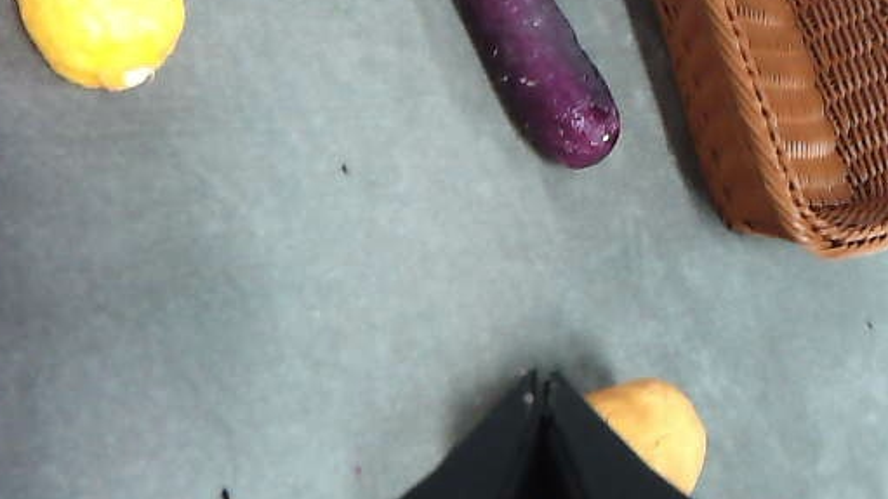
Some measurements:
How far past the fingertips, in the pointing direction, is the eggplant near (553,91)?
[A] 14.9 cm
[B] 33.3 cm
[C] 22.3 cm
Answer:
C
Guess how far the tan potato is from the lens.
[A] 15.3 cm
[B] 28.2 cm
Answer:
B
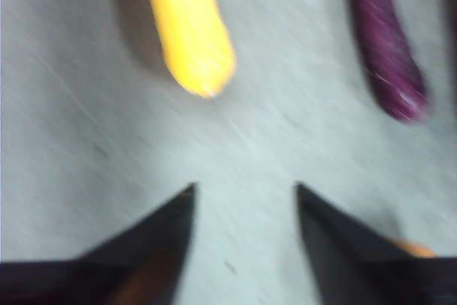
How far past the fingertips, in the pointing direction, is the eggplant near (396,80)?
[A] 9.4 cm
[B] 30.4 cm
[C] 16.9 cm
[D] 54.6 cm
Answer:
C
